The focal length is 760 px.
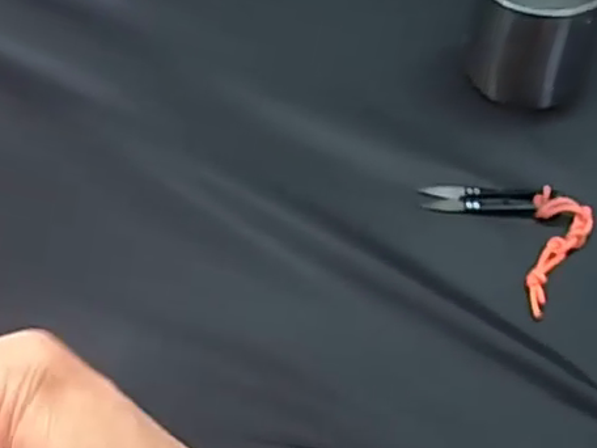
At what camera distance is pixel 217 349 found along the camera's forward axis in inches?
22.51

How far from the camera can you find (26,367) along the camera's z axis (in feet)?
0.680

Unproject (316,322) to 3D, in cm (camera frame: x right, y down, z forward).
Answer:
(1.3, 7.4, 55.4)

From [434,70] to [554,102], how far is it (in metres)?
0.159

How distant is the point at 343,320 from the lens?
1.789 ft

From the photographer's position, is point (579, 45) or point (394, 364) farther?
point (579, 45)

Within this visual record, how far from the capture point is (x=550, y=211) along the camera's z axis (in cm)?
52.7

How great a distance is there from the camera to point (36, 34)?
1.036 m

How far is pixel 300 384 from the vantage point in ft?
1.786

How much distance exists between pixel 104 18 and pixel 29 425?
863 mm

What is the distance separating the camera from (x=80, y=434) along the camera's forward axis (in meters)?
0.201

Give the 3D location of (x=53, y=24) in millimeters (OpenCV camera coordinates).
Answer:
(-312, -249, 1033)

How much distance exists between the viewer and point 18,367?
0.678 ft

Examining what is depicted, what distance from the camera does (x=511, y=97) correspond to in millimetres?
614

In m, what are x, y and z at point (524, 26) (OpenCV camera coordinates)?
(0.168, -0.144, 0.577)

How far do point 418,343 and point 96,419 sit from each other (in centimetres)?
33.4

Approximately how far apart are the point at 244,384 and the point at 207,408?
32 mm

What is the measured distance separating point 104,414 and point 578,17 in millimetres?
476
